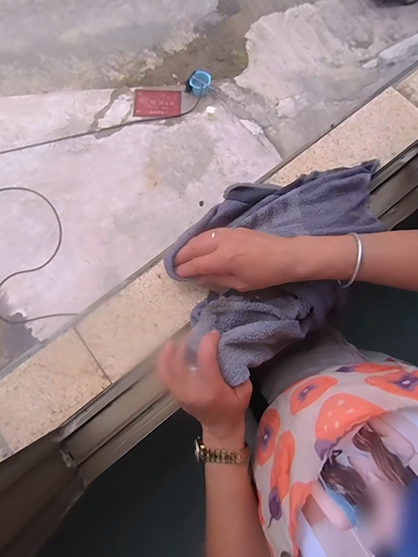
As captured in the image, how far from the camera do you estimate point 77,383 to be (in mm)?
386

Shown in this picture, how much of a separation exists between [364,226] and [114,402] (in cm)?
40.4

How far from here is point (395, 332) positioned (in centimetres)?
151.8

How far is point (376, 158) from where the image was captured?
44.1 centimetres

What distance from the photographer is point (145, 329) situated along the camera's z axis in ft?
1.304

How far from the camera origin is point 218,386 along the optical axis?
11.96 inches

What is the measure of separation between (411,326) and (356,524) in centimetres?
155.0

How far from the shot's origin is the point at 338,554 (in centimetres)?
19.2

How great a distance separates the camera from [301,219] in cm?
41.2

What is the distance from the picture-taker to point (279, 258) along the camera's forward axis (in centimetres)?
32.6

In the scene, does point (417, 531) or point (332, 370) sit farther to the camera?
point (332, 370)

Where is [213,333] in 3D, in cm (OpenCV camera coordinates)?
(0.5, 6.1, 32.6)

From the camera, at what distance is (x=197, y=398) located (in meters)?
0.310

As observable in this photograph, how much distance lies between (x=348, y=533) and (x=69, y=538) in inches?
13.23

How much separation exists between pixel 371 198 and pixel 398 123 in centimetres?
13.7

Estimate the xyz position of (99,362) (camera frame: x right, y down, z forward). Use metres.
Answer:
(-0.145, 0.112, 0.390)

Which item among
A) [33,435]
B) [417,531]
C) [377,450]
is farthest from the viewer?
[33,435]

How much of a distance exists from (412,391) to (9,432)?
0.449 meters

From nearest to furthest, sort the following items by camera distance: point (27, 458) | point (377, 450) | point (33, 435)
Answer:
point (377, 450) → point (27, 458) → point (33, 435)

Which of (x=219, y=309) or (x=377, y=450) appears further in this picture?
(x=219, y=309)

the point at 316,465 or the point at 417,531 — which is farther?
the point at 316,465

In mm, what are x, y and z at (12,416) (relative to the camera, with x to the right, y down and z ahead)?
(-251, 176, 378)

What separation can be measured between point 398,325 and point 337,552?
1.577 meters
